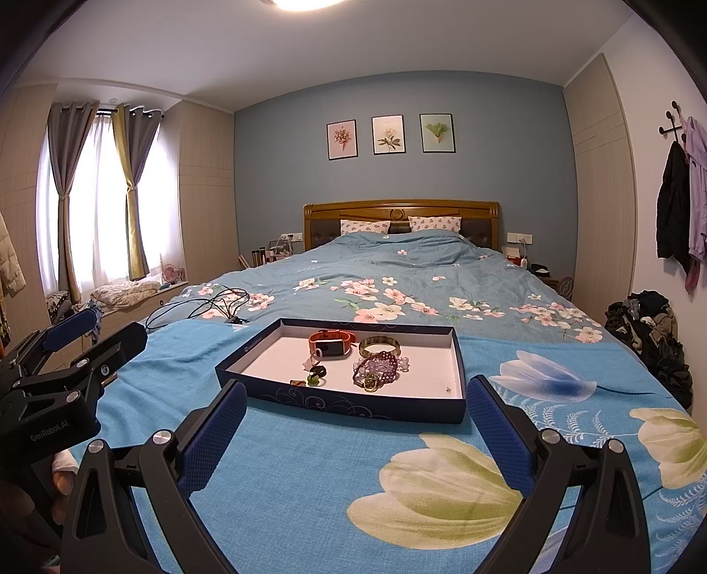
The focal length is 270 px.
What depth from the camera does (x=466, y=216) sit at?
6.760 feet

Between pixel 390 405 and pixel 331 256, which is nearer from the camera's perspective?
pixel 390 405

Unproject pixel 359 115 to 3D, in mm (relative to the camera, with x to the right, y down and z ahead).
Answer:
(42, -1799, 2108)

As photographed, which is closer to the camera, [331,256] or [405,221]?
[331,256]

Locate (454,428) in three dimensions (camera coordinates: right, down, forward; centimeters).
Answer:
(9.9, 12.2, 23.7)

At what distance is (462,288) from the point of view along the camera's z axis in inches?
42.39

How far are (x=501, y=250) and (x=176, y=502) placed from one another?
8.325 feet

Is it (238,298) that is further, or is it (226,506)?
(238,298)

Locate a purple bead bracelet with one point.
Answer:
[376, 369]

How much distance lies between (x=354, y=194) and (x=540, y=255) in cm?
183.2

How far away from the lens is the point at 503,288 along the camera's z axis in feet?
3.374

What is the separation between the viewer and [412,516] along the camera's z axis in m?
0.151

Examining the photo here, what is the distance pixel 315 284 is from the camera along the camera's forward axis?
98.1 centimetres

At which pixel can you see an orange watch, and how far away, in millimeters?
[330, 342], 387 millimeters

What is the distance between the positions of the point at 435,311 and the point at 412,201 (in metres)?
1.715

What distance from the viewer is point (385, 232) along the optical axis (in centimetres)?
218.5

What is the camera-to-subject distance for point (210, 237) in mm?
2490

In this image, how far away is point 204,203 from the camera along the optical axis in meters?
2.327

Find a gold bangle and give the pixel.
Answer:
[379,345]

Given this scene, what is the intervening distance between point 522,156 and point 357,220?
1.648 meters

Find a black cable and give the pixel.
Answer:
[208, 305]

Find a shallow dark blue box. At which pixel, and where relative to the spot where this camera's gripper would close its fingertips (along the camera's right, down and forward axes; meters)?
(345,404), offset (-0.011, 0.065, 0.136)
